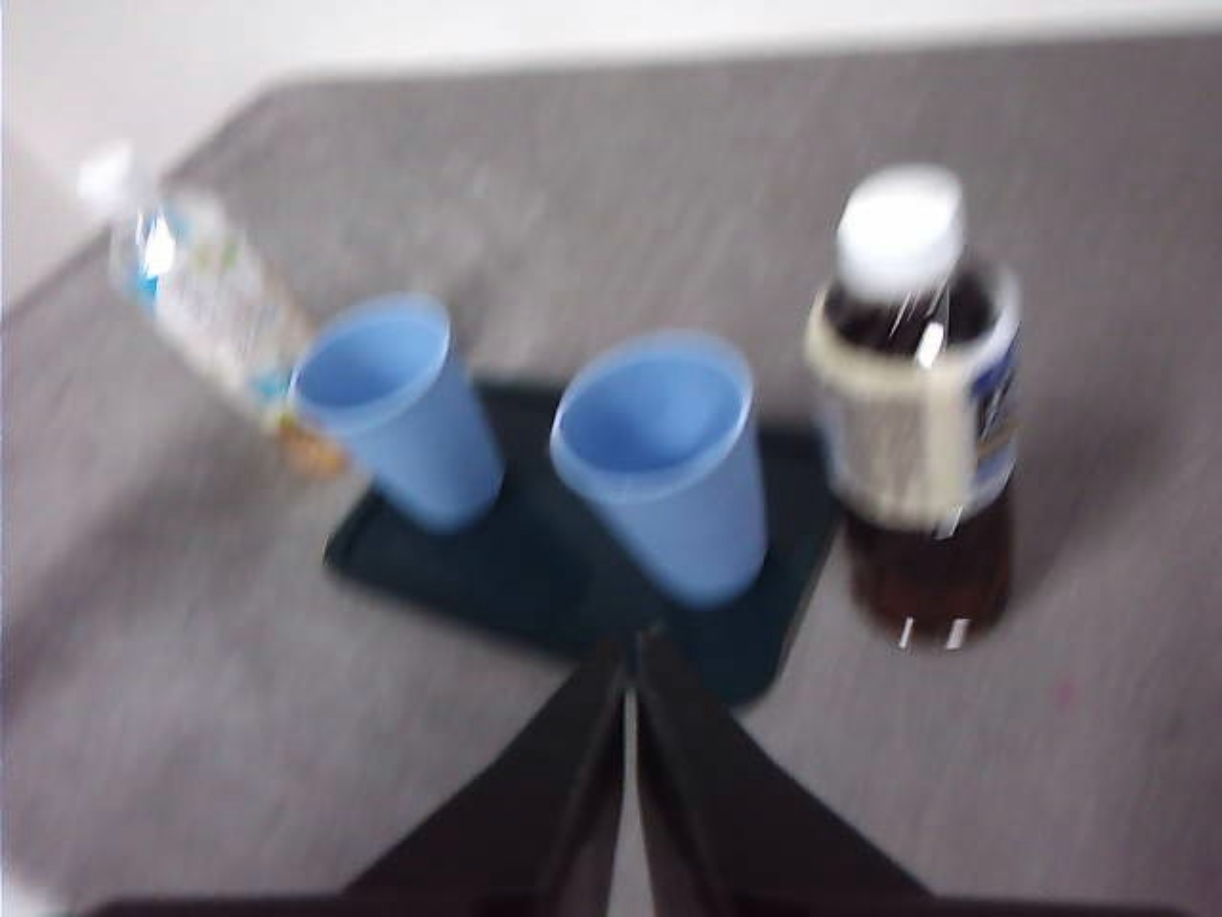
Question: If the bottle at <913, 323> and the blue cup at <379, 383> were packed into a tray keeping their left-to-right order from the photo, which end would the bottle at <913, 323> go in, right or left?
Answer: right

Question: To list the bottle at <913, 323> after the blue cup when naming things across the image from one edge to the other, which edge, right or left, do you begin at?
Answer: left

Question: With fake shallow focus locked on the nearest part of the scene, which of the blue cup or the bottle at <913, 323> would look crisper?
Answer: the bottle

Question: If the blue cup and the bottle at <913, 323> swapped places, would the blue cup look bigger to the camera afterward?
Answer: yes

